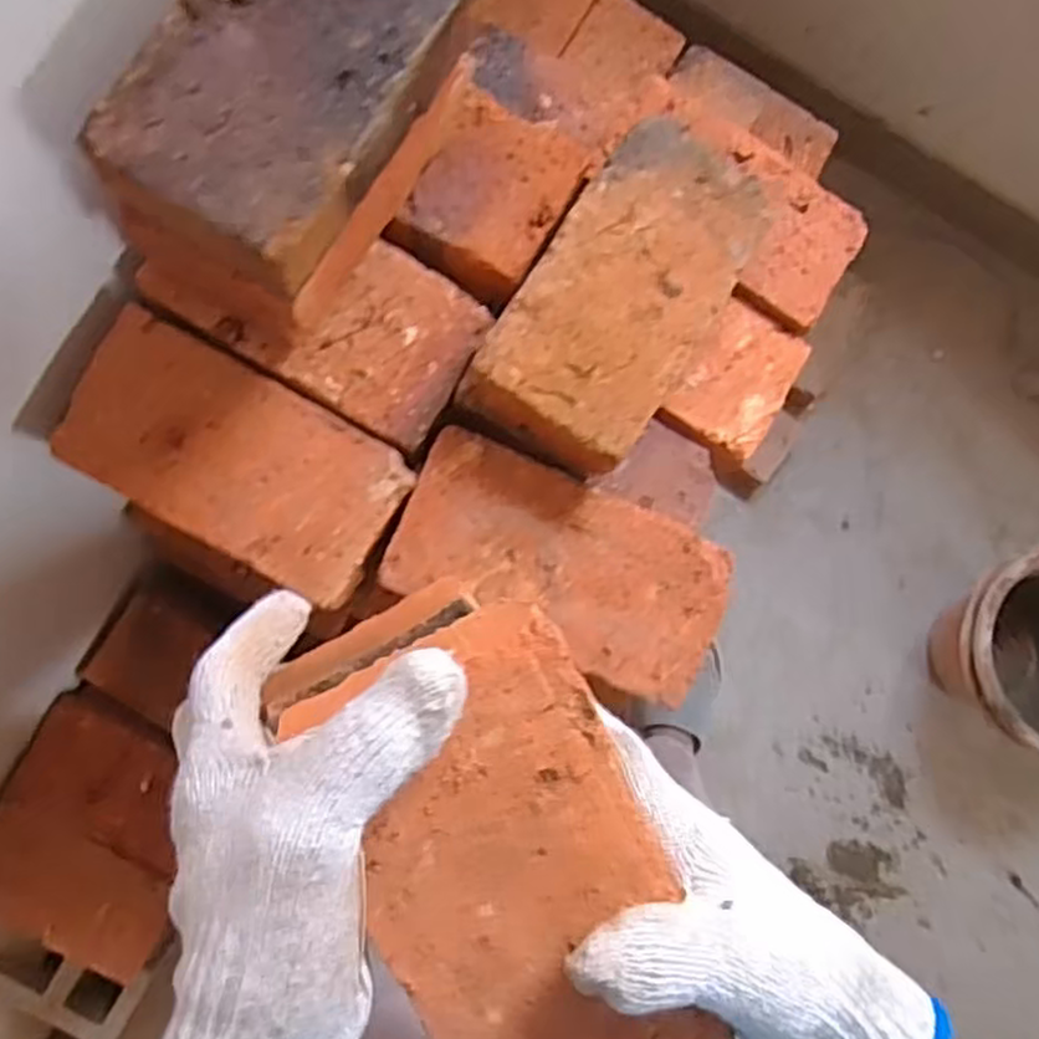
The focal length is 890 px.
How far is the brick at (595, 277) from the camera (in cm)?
51.5
